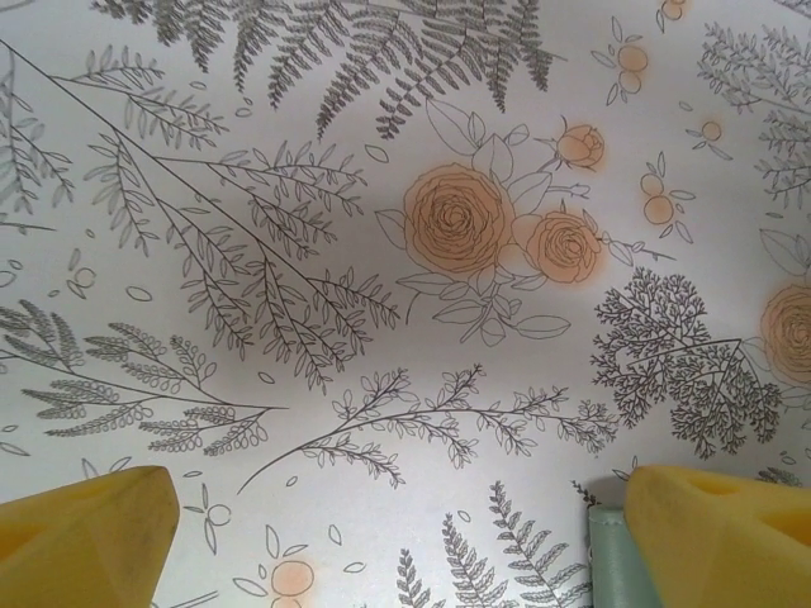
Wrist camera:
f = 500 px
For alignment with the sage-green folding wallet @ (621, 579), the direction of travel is right.
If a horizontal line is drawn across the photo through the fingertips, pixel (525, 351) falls above it.
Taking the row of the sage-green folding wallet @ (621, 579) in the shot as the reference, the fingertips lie above it.
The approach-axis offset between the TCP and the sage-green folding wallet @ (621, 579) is 4 cm.
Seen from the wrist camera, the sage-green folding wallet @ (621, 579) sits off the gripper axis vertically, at 8 cm down.
